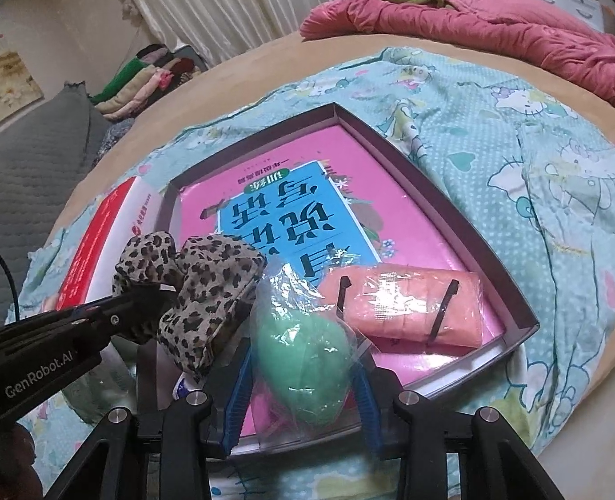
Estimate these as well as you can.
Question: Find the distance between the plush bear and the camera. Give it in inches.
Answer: can't see any plush bear

Question: Locate a wrapped orange towel with one point.
Answer: (412, 313)

Question: Compute the depth of the bagged green soft ball in camera coordinates. Give it in inches.
Answer: roughly 3.7 in

